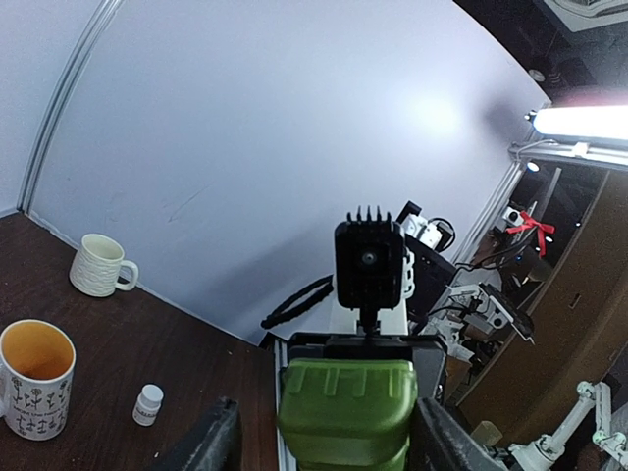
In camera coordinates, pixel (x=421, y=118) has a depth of 68.5 cm.
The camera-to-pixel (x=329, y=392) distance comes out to 8.7 cm.
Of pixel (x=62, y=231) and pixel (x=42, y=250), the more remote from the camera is pixel (x=62, y=231).
